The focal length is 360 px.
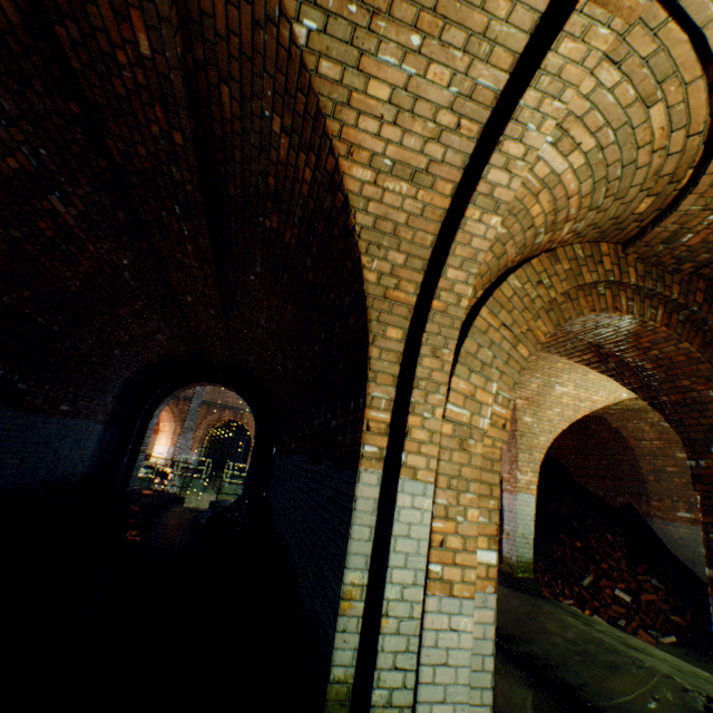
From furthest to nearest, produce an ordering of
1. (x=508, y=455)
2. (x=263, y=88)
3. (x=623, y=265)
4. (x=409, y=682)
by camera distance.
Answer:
(x=508, y=455), (x=623, y=265), (x=263, y=88), (x=409, y=682)

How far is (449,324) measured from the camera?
105 inches

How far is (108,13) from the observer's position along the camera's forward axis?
2.25 m

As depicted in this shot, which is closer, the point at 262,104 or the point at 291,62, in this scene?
the point at 291,62

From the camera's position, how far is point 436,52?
6.83ft

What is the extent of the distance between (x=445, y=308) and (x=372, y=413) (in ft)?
3.14

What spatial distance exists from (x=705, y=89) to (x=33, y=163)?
5.46 meters

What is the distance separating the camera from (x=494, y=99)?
7.35 feet

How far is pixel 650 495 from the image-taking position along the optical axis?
32.2 feet

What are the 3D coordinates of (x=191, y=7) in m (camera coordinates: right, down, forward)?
(-1.03, -2.18, 2.23)

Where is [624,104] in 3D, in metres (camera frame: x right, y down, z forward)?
(1.71, -1.61, 2.28)

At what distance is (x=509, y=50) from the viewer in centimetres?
207

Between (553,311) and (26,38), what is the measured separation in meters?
4.65

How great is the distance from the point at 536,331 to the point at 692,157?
1.62 metres

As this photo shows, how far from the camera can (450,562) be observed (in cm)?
238

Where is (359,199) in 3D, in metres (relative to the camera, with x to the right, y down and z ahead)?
(0.02, -1.11, 2.53)

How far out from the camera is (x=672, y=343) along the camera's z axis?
388 centimetres

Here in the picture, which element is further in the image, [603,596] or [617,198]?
[603,596]

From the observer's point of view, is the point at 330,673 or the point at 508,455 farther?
the point at 508,455

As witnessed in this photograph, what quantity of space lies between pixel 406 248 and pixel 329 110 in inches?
40.2

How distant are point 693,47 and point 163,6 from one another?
311 cm

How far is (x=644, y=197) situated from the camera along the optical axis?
298 centimetres

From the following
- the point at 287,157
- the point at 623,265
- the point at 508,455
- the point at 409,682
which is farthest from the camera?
the point at 508,455
